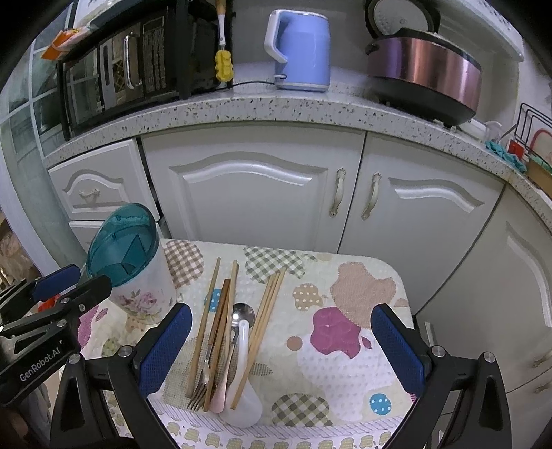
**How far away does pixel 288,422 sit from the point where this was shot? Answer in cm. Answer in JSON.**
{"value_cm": 18.5}

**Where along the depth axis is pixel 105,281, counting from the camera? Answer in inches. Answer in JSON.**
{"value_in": 4.7}

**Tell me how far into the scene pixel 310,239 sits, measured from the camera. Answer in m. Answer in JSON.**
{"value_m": 0.496}

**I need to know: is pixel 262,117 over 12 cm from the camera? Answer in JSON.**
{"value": true}

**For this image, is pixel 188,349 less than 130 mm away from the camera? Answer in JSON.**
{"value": false}

